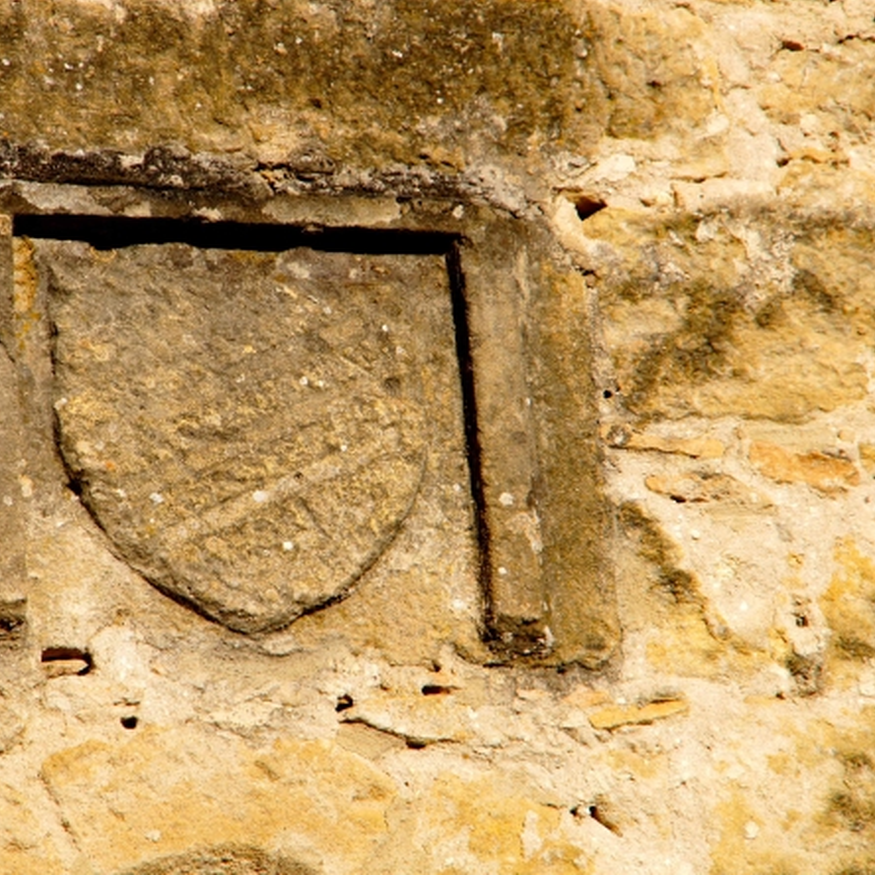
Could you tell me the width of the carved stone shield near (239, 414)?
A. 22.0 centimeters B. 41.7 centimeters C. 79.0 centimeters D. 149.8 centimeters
B. 41.7 centimeters

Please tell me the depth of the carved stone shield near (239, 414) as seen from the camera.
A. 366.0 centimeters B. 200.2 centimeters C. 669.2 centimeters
B. 200.2 centimeters

